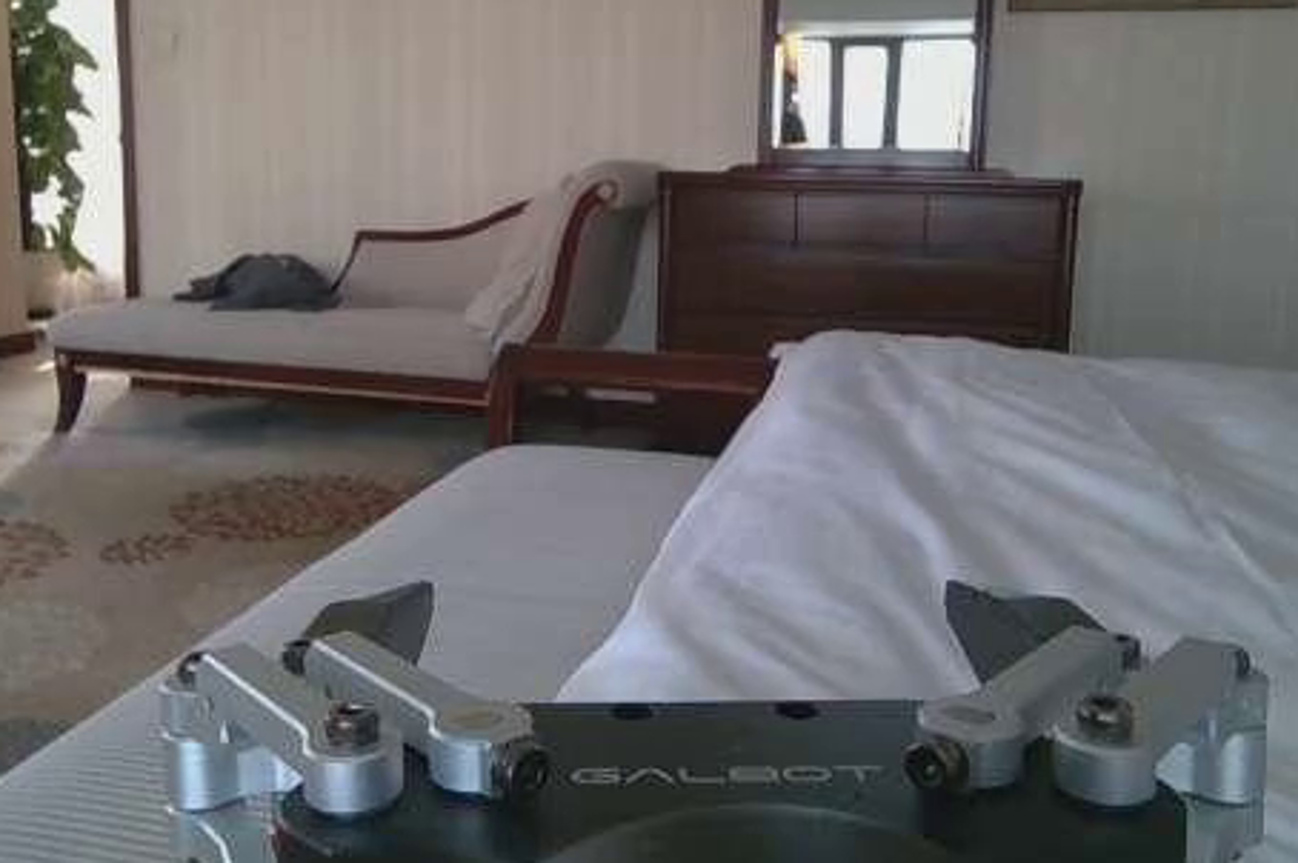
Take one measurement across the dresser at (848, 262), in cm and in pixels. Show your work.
Actual span ≈ 112.4 cm
Edge pixels: (663, 259), (1074, 267)
Span in the image = sqrt((1074 - 663)^2 + (267 - 259)^2) = 411 px
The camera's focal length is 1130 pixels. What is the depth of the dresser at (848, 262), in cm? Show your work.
Depth = focal length * actual span / span in the image = 1130 * 112.4 / 411 = 309.0 cm
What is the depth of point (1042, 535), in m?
0.81
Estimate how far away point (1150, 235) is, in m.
3.38
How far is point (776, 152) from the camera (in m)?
3.56
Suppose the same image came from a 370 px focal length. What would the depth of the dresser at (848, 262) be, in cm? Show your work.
Depth = focal length * actual span / span in the image = 370 * 112.4 / 411 = 101.2 cm
